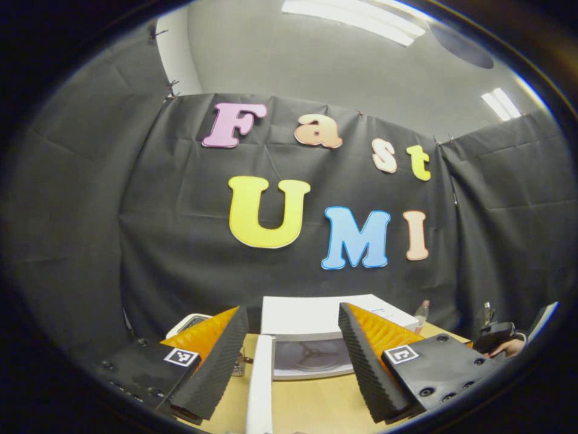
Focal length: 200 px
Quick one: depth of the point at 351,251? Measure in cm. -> Approximately 84.1 cm.
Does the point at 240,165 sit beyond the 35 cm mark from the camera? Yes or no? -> Yes
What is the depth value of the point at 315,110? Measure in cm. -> It's roughly 96.8 cm from the lens.
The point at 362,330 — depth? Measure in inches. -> About 3.7 in.
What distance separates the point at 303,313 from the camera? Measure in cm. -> Somewhere near 49.4 cm.
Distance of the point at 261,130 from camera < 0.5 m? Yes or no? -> No
